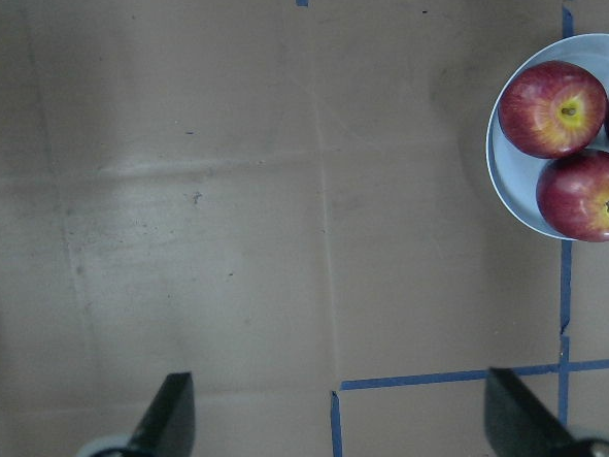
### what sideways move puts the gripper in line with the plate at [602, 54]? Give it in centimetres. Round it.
Right: 26 cm

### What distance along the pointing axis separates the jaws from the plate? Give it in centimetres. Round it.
29 cm

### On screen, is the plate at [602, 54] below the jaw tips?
No

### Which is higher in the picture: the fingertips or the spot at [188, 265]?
The spot at [188, 265]

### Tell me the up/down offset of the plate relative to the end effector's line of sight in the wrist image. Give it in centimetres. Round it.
Up: 17 cm

